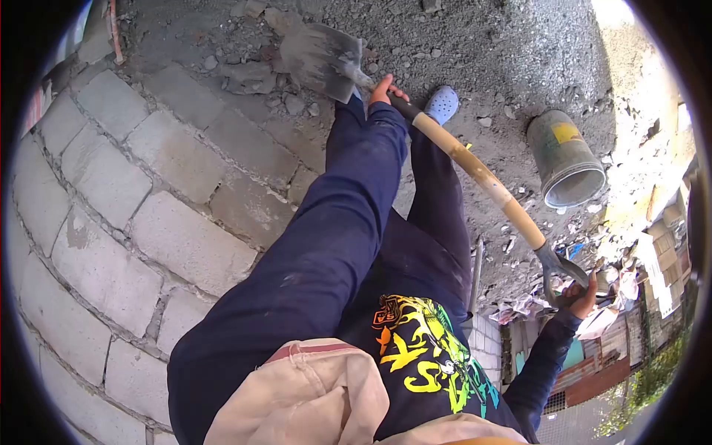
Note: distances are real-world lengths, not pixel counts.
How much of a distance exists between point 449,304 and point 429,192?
30.1 cm

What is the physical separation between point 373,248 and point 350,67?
0.476m

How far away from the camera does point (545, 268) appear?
338 mm

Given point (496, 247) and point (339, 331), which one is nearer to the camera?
point (339, 331)

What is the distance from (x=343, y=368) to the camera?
0.127m

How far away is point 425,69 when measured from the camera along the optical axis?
2.330 feet

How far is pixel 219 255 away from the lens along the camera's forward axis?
571 mm

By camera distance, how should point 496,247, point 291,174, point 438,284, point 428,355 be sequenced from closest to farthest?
point 428,355 → point 438,284 → point 291,174 → point 496,247

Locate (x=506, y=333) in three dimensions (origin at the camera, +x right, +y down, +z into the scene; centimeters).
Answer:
(256.1, 180.8, 298.3)

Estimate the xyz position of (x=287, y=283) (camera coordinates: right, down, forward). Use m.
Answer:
(-0.055, 0.044, 0.171)

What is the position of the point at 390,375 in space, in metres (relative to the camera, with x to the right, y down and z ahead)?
(0.026, 0.119, 0.155)

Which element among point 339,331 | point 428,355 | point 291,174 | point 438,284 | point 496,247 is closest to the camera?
point 428,355

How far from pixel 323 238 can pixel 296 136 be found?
92.5cm

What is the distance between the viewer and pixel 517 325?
280.4 cm

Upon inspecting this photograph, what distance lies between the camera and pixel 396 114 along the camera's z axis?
0.411 m

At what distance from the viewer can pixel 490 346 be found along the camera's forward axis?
2334 millimetres

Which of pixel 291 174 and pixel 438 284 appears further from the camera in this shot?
pixel 291 174

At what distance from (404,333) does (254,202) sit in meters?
0.680

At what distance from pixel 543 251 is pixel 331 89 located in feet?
2.202

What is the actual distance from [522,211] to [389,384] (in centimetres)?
38.2

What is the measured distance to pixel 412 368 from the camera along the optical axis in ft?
0.533

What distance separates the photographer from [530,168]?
0.897 metres

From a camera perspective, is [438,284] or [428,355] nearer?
[428,355]
